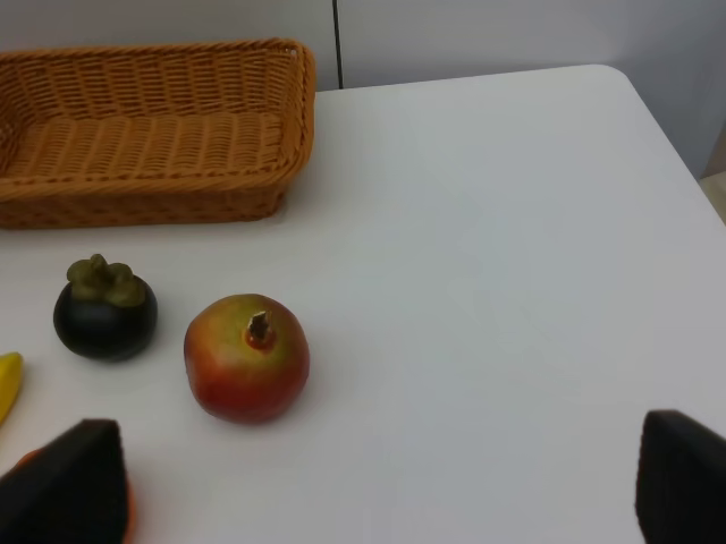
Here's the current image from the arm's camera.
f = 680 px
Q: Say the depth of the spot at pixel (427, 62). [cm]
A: 68.0 cm
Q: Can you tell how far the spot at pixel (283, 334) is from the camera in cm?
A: 39.6 cm
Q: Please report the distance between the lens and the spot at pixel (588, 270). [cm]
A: 48.8 cm
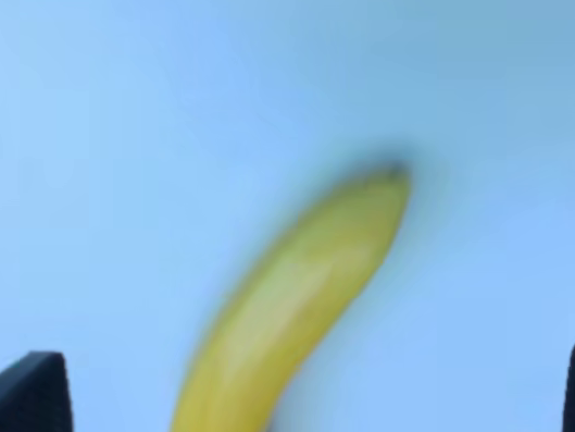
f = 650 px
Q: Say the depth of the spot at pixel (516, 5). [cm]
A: 19.9 cm
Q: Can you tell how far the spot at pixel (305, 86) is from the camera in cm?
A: 21.6 cm
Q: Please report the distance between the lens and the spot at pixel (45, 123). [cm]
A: 23.4 cm
